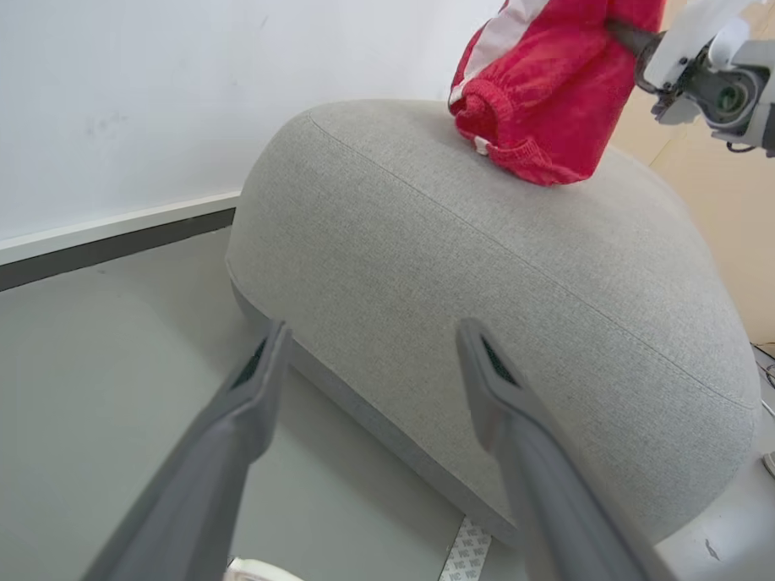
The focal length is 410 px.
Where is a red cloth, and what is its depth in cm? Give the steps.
Position in the image: (537, 101)
Edge pixels: (483, 26), (629, 93)
Size in the image = √((629 − 483)² + (93 − 26)²) = 161 px
True size ≈ 15.1 cm
Depth = focal length × true size / size in the image = 410 × 15.1 / 161 = 38.5 cm
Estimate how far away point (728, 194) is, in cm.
131.5
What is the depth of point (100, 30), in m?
0.414
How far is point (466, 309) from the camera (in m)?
0.357
